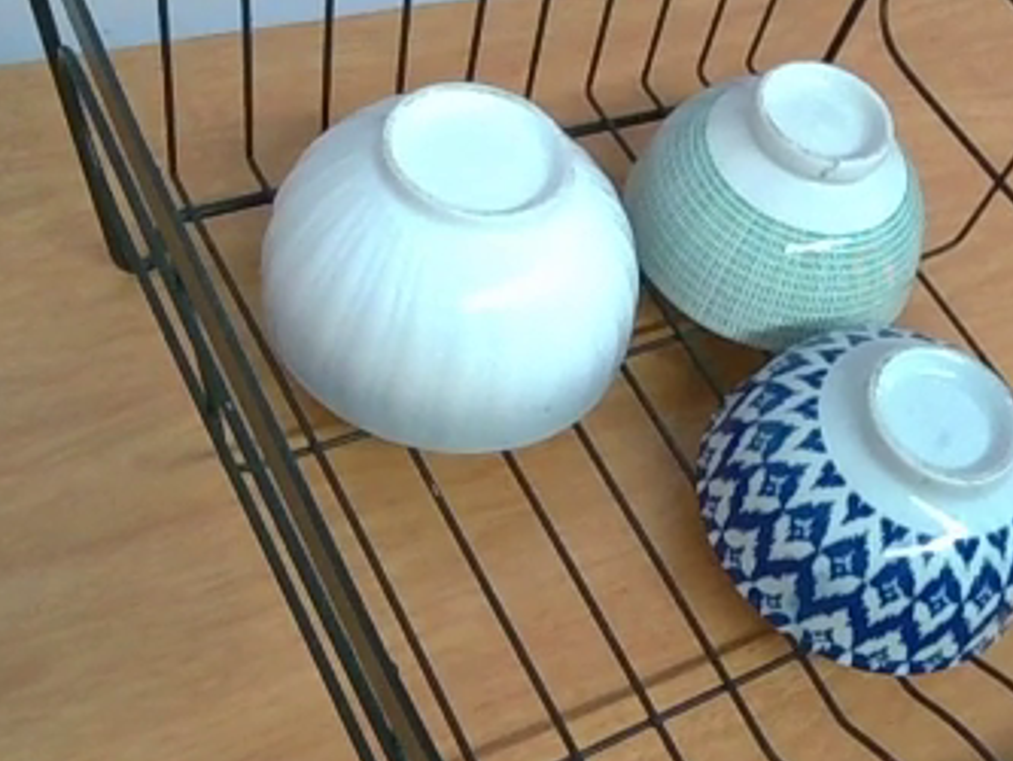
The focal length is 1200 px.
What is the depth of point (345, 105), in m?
0.455
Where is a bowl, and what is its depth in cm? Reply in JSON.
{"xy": [448, 248], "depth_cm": 32.5}
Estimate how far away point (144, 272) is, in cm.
38.7
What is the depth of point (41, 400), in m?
0.359
